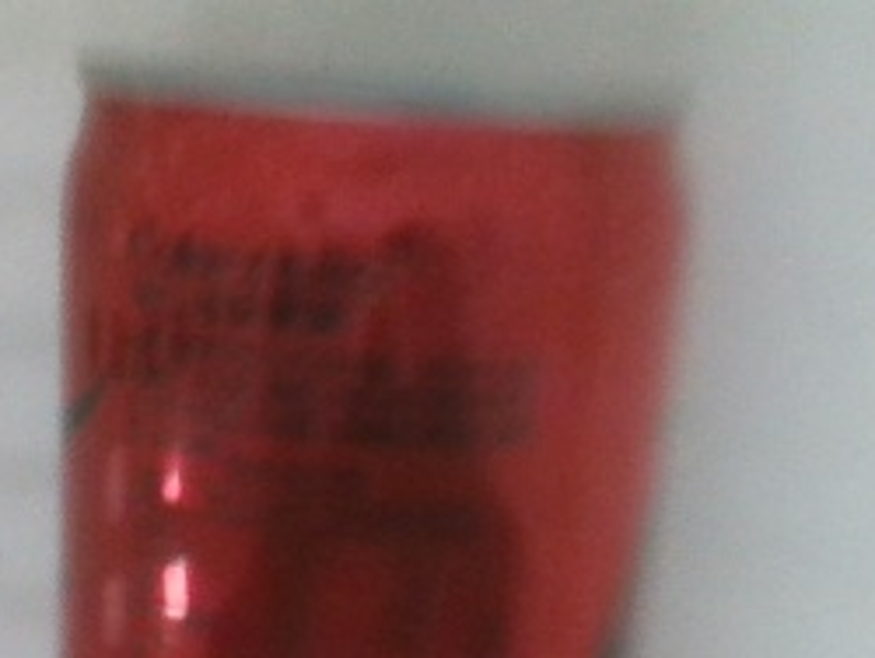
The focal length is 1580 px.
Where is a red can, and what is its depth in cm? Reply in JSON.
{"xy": [369, 593], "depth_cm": 16.0}
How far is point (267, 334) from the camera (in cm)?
15.3
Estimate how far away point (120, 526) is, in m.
0.165
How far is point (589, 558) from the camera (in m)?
0.172
